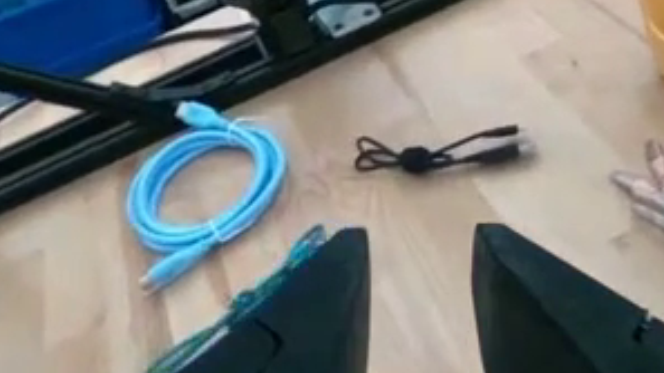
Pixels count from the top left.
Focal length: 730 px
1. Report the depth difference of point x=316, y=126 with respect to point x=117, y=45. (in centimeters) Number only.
-164.3
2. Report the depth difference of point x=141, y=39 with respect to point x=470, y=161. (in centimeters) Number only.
174.0
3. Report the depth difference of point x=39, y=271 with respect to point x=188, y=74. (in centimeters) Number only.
-10.2
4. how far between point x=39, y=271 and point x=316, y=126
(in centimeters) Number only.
25.3
